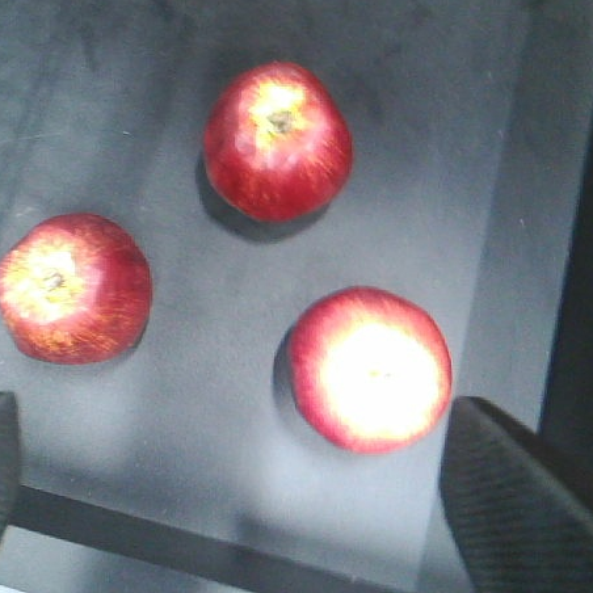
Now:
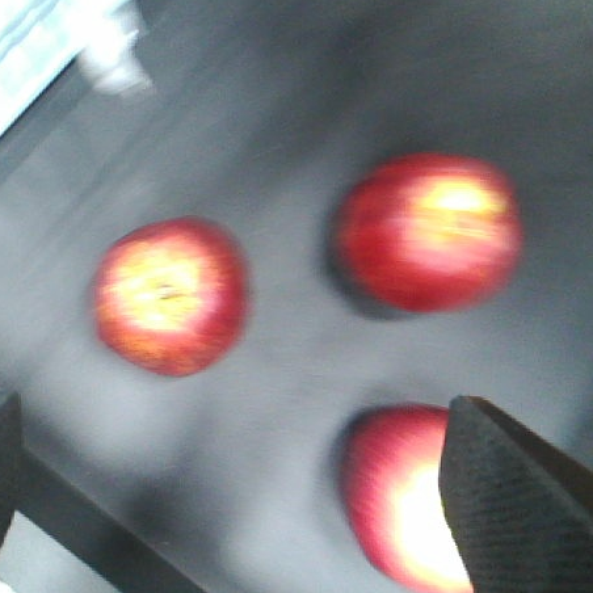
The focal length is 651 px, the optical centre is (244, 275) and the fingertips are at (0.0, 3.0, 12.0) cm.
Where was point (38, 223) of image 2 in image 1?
out of view
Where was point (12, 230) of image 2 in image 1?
out of view
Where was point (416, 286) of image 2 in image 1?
[281, 192]
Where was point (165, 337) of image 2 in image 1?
[65, 323]
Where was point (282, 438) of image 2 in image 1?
[234, 377]
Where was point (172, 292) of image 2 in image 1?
[55, 281]
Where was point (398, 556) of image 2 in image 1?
[344, 425]
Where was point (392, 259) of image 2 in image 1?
[250, 174]
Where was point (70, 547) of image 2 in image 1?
[81, 542]
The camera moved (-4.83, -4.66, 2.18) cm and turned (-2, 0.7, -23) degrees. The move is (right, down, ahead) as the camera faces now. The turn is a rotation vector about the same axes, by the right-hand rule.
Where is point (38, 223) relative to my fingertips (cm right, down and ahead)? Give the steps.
Match in image 1: out of view, so can't triangulate
Depth by eye ~ 32.4 cm
Right of the camera = (x - centre x) * depth / focal length = (38 - 244) * 32.4 / 651 = -10.3 cm
Down from the camera = (y - centre y) * depth / focal length = (223 - 275) * 32.4 / 651 = -2.6 cm
Offset = (right, down, depth) - fingertips = (-10.3, -2.6, 32.4) - (0.0, 3.0, 12.0) = (-10.3, -5.6, 20.4) cm
Would closing now pinch that exact spot? no
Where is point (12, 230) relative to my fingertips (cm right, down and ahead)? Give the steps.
Match in image 1: out of view, so can't triangulate
Depth by eye ~ 32.2 cm
Right of the camera = (x - centre x) * depth / focal length = (12 - 244) * 32.2 / 651 = -11.5 cm
Down from the camera = (y - centre y) * depth / focal length = (230 - 275) * 32.2 / 651 = -2.2 cm
Offset = (right, down, depth) - fingertips = (-11.5, -2.2, 32.2) - (0.0, 3.0, 12.0) = (-11.5, -5.2, 20.2) cm
Would closing now pinch that exact spot? no
